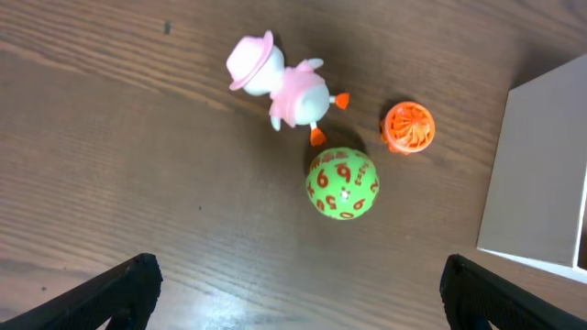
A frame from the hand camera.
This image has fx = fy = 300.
How far must I push the gripper forward so the fingertips line up with the green ball at (343, 179) (metres)?
About 0.146m
left or right to line up w/ the orange toy at (408, 129)?
Right
Determine whether the gripper is lined up with the green ball at (343, 179) to a tolerance of 0.03m. Answer yes or no.
No
